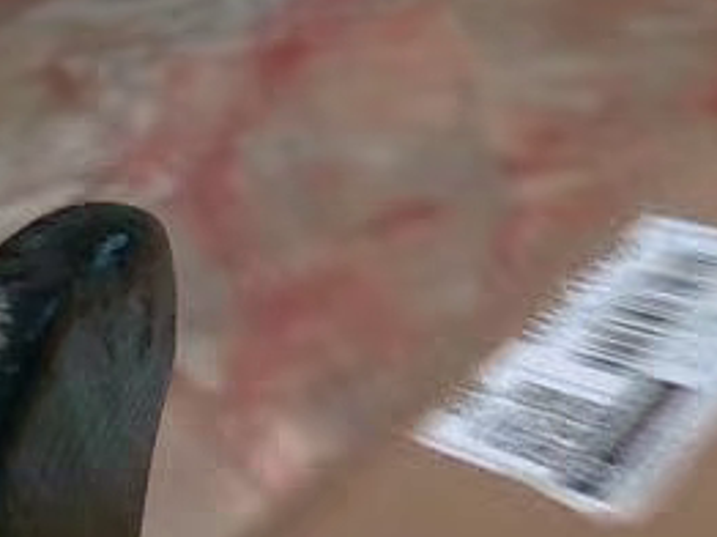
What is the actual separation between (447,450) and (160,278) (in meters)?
0.118

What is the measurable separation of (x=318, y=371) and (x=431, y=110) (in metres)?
0.167

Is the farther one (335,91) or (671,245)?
(335,91)

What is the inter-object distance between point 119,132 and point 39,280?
403 millimetres

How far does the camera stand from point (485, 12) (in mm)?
492

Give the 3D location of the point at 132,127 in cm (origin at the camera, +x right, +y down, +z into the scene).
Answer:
(-9.3, -5.8, 47.0)

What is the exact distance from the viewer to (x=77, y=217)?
0.091 metres

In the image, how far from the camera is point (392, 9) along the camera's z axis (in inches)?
20.84

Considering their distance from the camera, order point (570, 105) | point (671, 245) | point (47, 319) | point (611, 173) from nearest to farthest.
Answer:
point (47, 319) → point (671, 245) → point (611, 173) → point (570, 105)

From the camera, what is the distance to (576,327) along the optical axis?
0.233 m

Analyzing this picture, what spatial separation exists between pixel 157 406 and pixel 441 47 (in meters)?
0.387

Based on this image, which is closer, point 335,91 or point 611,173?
point 611,173

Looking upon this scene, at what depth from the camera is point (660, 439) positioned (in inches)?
7.18

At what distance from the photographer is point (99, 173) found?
0.433m

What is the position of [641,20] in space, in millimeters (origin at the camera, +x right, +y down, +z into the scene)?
(112, -97, 435)

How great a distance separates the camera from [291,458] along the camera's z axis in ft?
0.751

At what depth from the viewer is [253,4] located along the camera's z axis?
1.965ft

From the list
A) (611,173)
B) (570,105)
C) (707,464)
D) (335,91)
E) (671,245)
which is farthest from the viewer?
(335,91)

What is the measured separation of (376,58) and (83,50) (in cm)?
19.7

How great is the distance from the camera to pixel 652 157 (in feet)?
1.051

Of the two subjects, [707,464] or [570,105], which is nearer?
[707,464]

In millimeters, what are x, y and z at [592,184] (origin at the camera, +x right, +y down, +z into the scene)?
(67, -23, 313)

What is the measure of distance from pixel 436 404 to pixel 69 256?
151 millimetres
